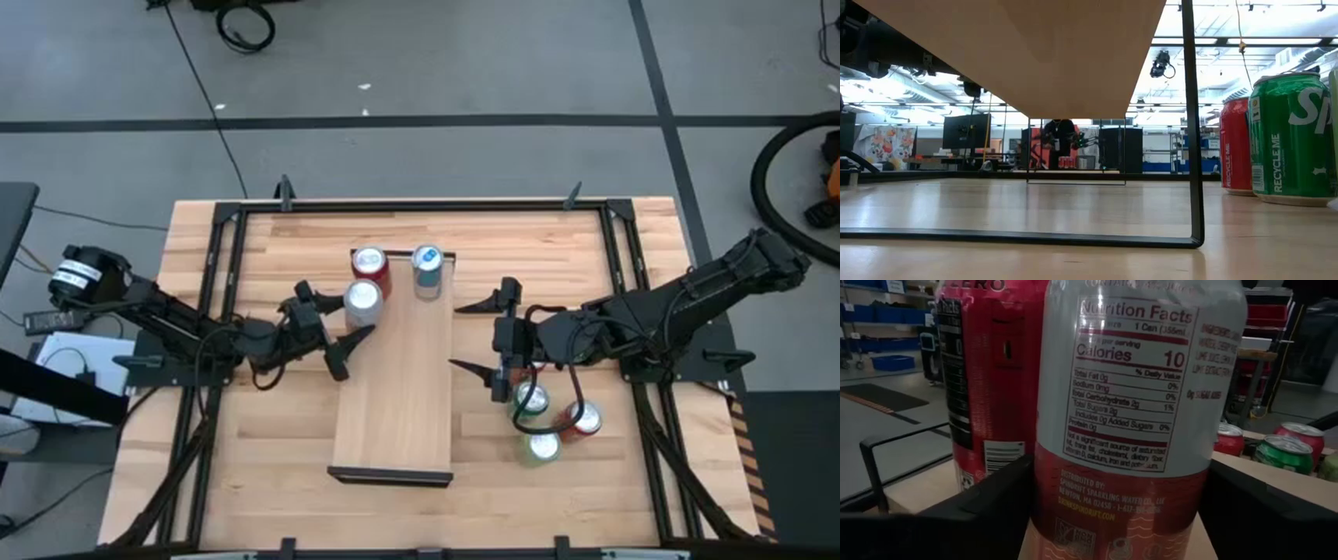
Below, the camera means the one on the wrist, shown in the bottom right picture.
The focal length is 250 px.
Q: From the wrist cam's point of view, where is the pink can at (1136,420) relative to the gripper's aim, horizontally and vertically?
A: Correction is 0.2 cm right and 3.2 cm up.
